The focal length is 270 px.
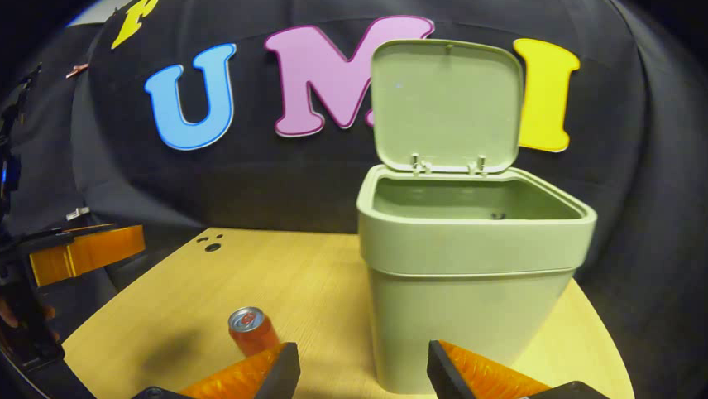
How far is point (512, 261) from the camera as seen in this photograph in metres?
0.16

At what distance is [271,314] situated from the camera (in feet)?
1.44

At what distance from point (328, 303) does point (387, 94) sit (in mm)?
412

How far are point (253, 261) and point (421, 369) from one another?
1.729ft

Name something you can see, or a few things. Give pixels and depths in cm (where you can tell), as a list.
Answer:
- wooden desktop (318,293): 49.7 cm
- black cloth wall (641,177)
- pop can (252,331): 26.8 cm

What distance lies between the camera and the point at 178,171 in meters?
0.71

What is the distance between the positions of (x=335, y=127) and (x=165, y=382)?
652mm

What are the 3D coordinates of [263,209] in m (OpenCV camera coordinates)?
(-0.263, 0.026, 0.744)

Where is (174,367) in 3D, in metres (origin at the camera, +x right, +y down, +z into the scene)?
(-0.311, 0.301, 0.280)

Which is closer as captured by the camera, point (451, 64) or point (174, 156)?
point (451, 64)

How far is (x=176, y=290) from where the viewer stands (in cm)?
50.3

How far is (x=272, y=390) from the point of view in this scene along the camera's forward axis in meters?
0.08

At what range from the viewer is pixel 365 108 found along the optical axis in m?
0.53

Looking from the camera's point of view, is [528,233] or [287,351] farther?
[528,233]

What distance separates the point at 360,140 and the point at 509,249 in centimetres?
46.3

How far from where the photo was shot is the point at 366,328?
394mm

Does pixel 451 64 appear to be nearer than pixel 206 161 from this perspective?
Yes

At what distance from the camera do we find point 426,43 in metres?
0.26
